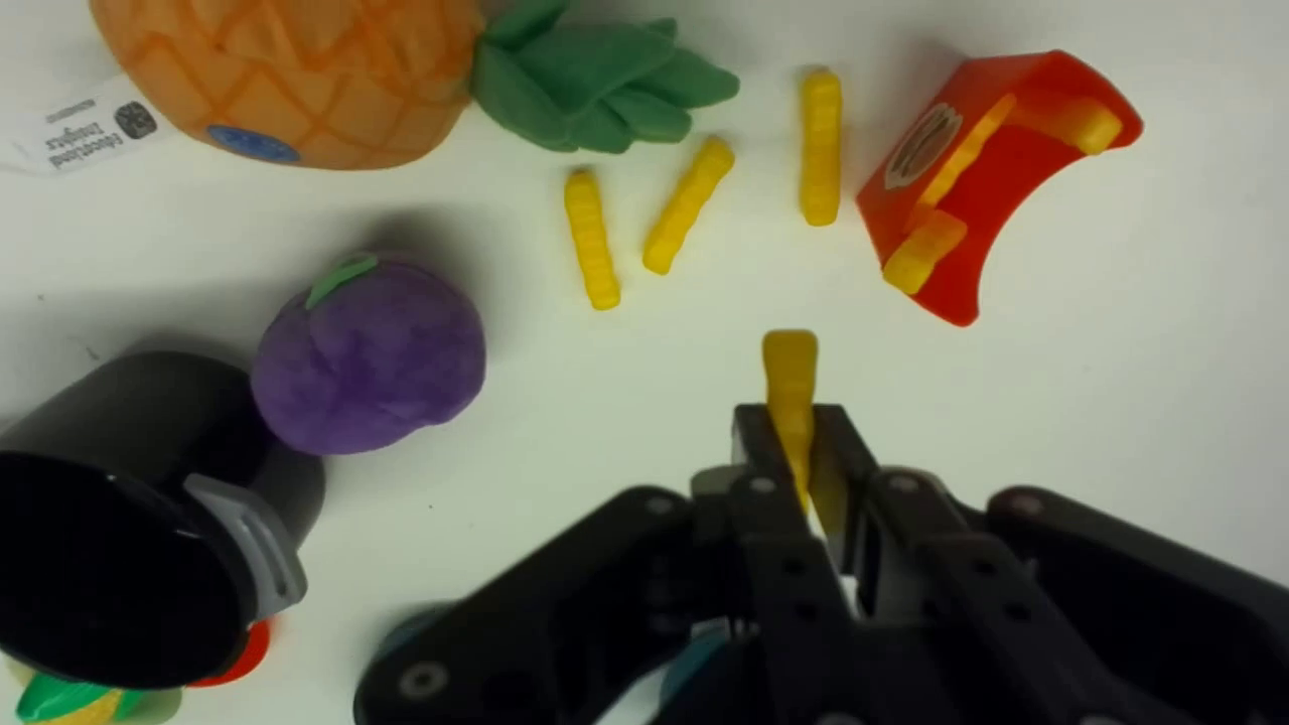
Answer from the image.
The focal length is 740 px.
Question: If a grasp were aimed at the exact centre of this view, on which side of the toy pineapple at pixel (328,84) would the gripper close, left or right?
Answer: right

Question: To lose sight of the purple toy eggplant as quickly as possible by panning, which way should the camera go, left or right?
Answer: right

Question: Someone directly in front of the camera, looking back at it, wants to face the purple toy eggplant. Should they turn right or left?
Answer: right

Question: To centre the toy pineapple in the next shot, should the wrist yaw right or left?
Answer: left

